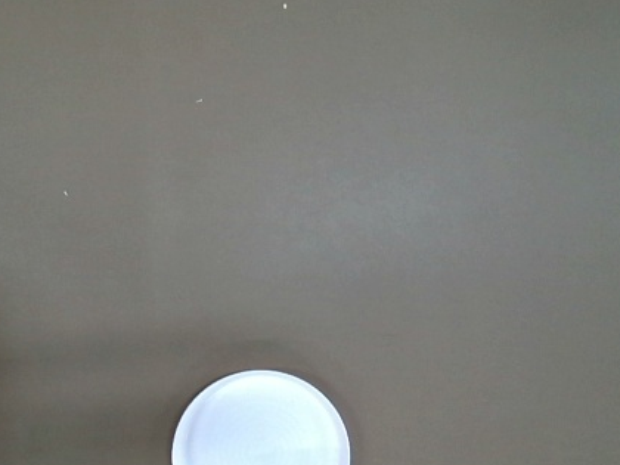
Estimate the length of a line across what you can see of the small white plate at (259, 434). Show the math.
Real span ~ 18.4 cm
Edges: (171, 457), (349, 457)
Apparent span = 349 - 171 = 178 px
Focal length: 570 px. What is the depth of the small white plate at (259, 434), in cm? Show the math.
Depth = focal length * real span / apparent span = 570 * 18.4 / 178 = 58.9 cm
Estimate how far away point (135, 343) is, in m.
0.598
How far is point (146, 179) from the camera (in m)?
0.587
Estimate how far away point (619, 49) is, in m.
0.577
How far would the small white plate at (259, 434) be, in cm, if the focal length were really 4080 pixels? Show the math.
Depth = focal length * real span / apparent span = 4080 * 18.4 / 178 = 421.8 cm
